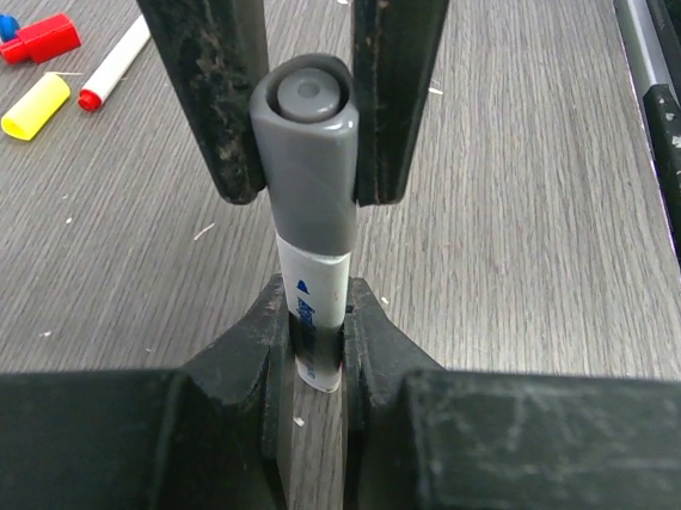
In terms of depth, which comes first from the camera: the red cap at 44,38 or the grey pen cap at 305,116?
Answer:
When the red cap at 44,38 and the grey pen cap at 305,116 are compared by distance to the camera, the closer is the grey pen cap.
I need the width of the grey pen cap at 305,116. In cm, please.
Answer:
The grey pen cap at 305,116 measures 1.2cm across.
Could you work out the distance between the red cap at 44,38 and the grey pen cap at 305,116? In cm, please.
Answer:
The direct distance between the red cap at 44,38 and the grey pen cap at 305,116 works out to 22.6cm.
